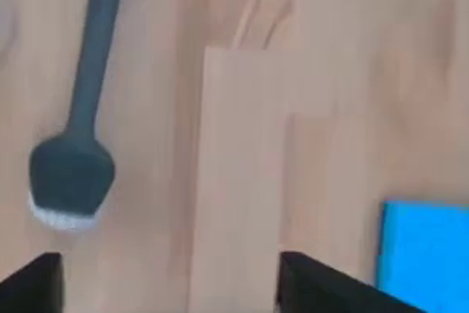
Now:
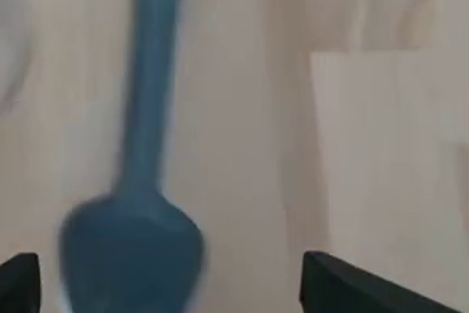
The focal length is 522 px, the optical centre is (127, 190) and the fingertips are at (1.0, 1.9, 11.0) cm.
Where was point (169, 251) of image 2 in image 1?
[94, 173]
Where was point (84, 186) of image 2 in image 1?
[46, 119]
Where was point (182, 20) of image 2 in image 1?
[121, 13]
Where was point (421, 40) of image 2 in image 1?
[280, 45]
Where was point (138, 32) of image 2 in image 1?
[90, 21]
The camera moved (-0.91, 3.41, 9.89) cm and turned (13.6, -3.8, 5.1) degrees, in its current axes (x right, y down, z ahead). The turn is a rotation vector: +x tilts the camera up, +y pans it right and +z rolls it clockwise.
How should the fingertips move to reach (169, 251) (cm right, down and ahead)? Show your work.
Match in image 1: (94, 173)
Lens distortion: small
Corrected for the turn = (94, 173) rotated by (-13.6, 3.8, -5.1) degrees = (133, 300)
Disparity in y = 300 − 251 = 49 px
Pixels from centre = 300 − 190 = 110 px
Depth = (focal length × move down − pixels from centre × move ahead) / disparity = (522 × 3.41 − 110 × 9.89) / 49 = (1780.02 − 1087.9) / 49 = 692.12 / 49 = 14.1 cm
Right of the camera = (x − centre x) × depth / focal length = (169 − 127) × 14.1 / 522 = 1.1 cm
Down from the camera = (y − centre y) × depth / focal length = (251 − 190) × 14.1 / 522 = 1.6 cm
Offset = (right, down, depth) − fingertips = (1.1, 1.6, 14.1) − (1.0, 1.9, 11.0) = (0.1, -0.3, 3.1) cm
Between the fingers? no
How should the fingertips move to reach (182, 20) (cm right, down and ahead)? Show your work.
Match in image 1: (121, 13)
Lens distortion: small
Corrected for the turn = (121, 13) rotated by (-13.6, 3.8, -5.1) degrees = (146, 143)
Disparity in y = 143 − 20 = 123 px
Pixels from centre = 143 − 190 = -47 px
Depth = (focal length × move down − pixels from centre × move ahead) / disparity = (522 × 3.41 − (-47) × 9.89) / 123 = (1780.02 − (-464.83)) / 123 = 2244.85 / 123 = 18.3 cm
Right of the camera = (x − centre x) × depth / focal length = (182 − 127) × 18.3 / 522 = 1.9 cm
Down from the camera = (y − centre y) × depth / focal length = (20 − 190) × 18.3 / 522 = -6.0 cm
Offset = (right, down, depth) − fingertips = (1.9, -6.0, 18.3) − (1.0, 1.9, 11.0) = (0.9, -7.9, 7.3) cm
Between the fingers? no
